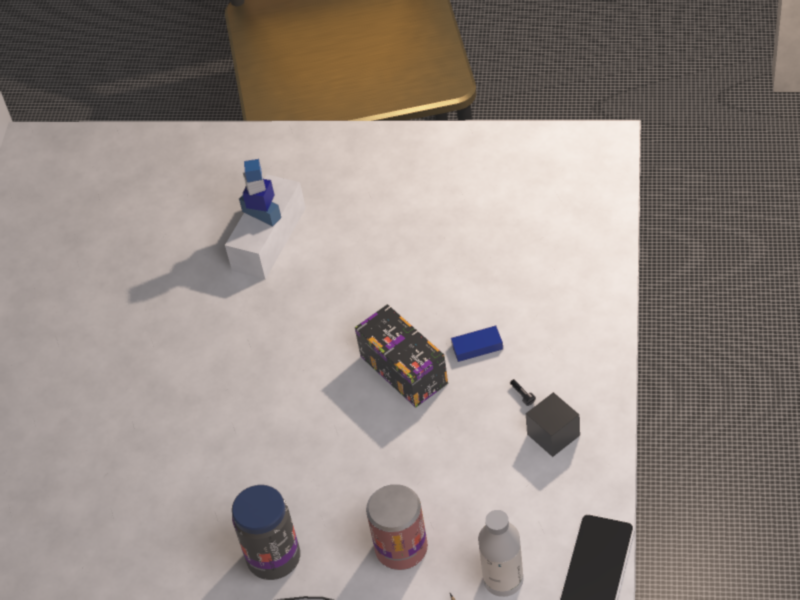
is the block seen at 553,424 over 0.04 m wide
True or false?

true

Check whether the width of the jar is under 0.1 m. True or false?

true

